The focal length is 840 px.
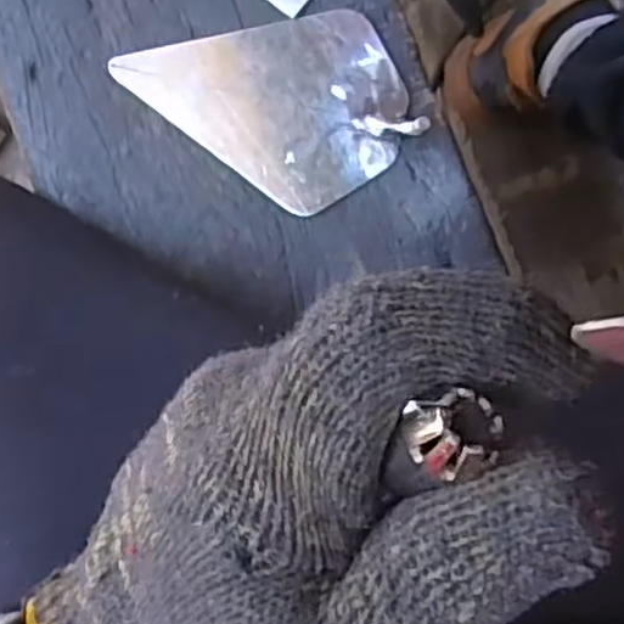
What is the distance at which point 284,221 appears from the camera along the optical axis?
1.653 ft

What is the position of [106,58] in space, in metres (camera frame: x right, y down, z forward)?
(-0.127, -0.156, 0.498)

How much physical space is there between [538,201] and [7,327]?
539 millimetres

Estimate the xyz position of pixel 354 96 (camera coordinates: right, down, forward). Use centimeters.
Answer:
(2.5, -12.8, 49.1)

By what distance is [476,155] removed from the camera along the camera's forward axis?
807mm

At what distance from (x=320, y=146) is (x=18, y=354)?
0.686ft

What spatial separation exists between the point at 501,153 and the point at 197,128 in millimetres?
394

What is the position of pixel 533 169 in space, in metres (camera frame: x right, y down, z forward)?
(0.207, -0.136, 0.801)

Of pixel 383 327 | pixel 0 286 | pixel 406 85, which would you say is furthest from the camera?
pixel 406 85

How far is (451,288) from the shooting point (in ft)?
0.565

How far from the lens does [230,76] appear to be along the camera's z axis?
19.42 inches

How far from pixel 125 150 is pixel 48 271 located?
0.312 ft

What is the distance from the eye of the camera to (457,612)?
0.173 m

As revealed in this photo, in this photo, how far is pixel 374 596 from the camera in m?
0.178

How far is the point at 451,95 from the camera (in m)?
0.791

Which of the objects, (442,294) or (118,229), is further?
(118,229)

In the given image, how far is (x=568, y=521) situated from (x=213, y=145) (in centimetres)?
38.0

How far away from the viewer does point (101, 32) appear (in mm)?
498

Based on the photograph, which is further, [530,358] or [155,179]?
[155,179]

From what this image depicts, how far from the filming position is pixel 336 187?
49.8 cm

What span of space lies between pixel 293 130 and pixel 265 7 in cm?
7.6

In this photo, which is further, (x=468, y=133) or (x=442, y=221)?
(x=468, y=133)

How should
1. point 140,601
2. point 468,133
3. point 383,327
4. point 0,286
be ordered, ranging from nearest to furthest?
point 383,327, point 140,601, point 0,286, point 468,133
